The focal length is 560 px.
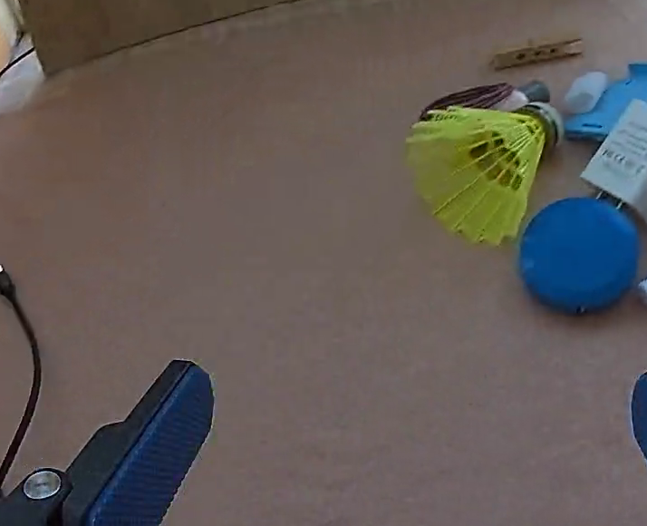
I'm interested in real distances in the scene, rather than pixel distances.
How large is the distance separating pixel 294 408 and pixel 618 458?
12.1 cm

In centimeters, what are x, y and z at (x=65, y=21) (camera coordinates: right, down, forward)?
(-23.4, -19.9, 41.8)

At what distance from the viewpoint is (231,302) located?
9.80 inches

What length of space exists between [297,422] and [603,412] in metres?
0.114

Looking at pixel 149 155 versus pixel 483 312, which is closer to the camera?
pixel 483 312

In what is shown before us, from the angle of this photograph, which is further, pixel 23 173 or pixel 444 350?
pixel 23 173

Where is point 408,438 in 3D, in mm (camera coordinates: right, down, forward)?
(29, 64, 194)

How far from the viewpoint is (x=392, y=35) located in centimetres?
35.7

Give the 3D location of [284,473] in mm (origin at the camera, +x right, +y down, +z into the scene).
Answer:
(-17, 78, 197)

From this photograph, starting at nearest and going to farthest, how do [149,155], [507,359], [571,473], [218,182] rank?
[571,473] < [507,359] < [218,182] < [149,155]

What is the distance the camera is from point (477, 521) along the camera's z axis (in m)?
0.170

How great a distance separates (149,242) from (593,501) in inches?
9.32

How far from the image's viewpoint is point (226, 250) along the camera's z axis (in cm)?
26.8

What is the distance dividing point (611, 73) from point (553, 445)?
23.0cm

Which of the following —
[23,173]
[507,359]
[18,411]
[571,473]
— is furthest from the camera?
[23,173]

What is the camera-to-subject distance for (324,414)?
0.207m

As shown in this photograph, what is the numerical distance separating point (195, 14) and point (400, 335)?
33.9 cm

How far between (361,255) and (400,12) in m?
0.222

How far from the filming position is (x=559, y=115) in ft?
0.902

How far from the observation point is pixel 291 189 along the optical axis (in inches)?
11.19

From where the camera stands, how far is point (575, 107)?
0.869 ft

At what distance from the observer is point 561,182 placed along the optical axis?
9.74 inches

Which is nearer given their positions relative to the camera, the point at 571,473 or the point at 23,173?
the point at 571,473
